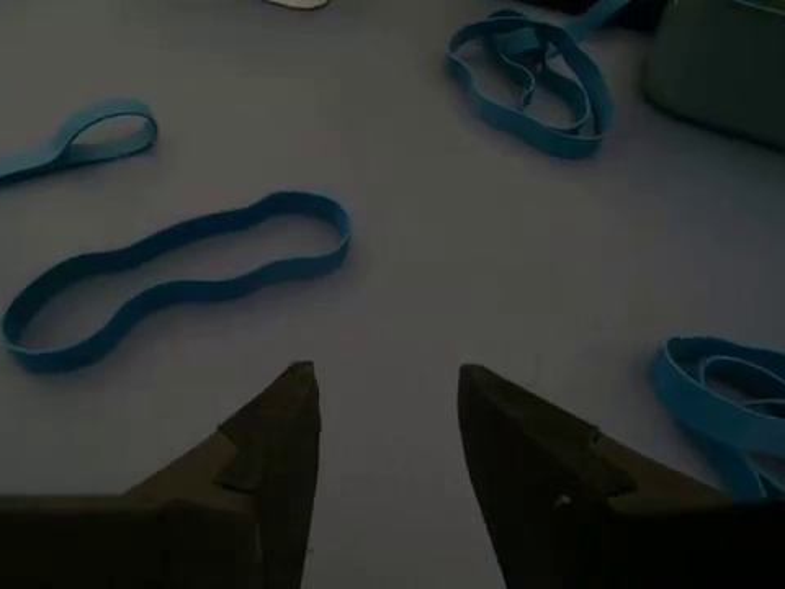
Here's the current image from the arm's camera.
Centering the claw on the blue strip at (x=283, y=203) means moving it 4.1 cm to the left and 0.9 cm up.
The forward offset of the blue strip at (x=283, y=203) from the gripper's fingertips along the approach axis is 17.1 cm.
